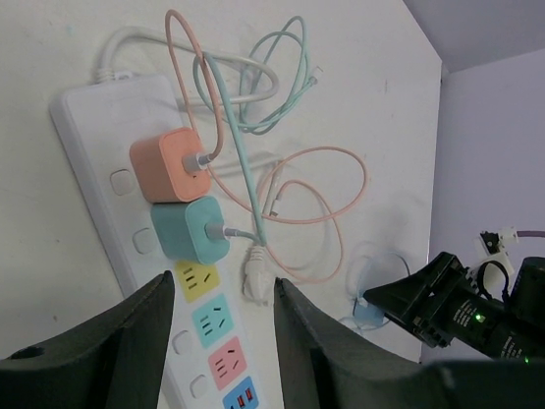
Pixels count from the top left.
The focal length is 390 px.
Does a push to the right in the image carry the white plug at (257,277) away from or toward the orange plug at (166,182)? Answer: away from
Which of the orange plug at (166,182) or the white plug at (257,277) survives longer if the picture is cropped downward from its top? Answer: the white plug
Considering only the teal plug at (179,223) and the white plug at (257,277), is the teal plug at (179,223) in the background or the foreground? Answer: the foreground
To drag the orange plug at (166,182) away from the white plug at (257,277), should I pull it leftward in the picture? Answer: yes
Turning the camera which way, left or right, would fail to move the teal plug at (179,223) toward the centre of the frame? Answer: right
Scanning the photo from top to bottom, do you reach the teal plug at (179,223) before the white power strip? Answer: yes
